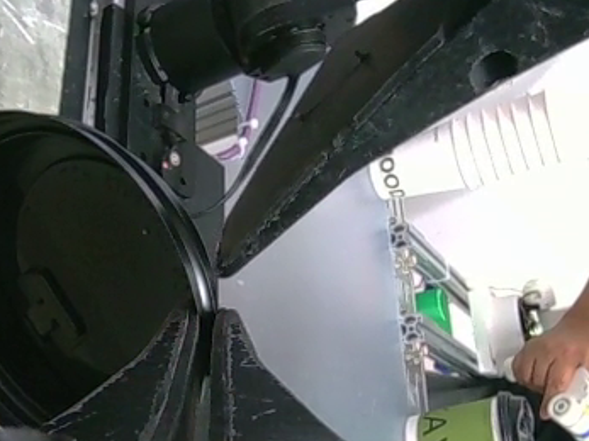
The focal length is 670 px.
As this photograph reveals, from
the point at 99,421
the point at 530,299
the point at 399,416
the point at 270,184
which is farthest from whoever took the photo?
the point at 530,299

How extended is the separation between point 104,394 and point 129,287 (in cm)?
7.5

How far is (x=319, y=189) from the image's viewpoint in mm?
147

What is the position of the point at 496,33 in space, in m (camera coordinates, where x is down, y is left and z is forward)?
(-0.034, -0.036, 0.125)

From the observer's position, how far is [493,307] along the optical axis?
106.9 centimetres

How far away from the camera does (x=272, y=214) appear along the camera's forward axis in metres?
0.151

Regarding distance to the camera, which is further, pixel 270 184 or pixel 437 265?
pixel 437 265

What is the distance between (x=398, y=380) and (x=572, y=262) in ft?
1.684

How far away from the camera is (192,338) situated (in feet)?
0.386

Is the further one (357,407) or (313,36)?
(357,407)

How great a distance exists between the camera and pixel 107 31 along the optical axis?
424 mm

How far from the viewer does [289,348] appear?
0.540 meters

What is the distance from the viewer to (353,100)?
5.68 inches

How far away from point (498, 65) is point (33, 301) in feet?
0.429

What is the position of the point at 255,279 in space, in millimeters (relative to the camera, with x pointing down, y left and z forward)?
(46, 31, 518)

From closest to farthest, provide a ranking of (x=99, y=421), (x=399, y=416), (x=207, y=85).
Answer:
(x=99, y=421) → (x=207, y=85) → (x=399, y=416)

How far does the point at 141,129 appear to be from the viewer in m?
0.416

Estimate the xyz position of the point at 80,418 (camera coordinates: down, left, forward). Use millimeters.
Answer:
(25, 27, 81)

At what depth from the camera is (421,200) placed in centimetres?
96.9

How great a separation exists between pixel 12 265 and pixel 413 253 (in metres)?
0.744

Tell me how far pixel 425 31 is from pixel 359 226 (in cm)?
62.9

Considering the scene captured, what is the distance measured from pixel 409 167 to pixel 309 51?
45.4 cm

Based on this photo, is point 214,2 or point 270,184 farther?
point 214,2
